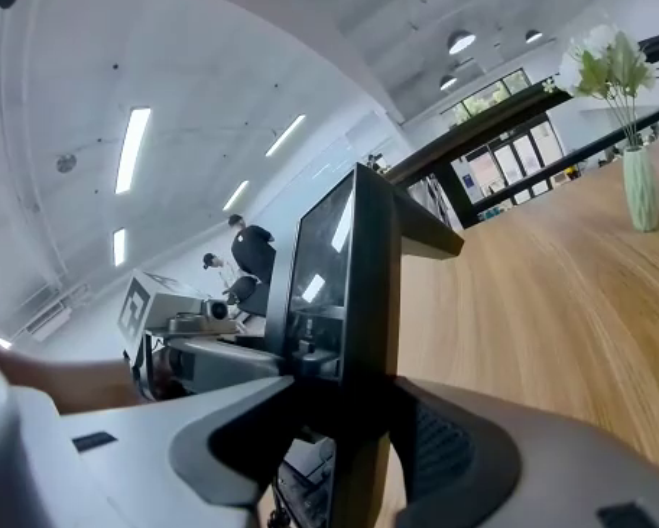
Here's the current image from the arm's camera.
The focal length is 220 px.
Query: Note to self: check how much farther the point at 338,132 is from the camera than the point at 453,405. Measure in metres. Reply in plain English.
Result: I'd say 4.41 m.
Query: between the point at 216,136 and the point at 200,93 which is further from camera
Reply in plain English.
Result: The more distant is the point at 216,136.
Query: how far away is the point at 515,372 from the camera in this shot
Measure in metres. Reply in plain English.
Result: I'd say 0.19 m.
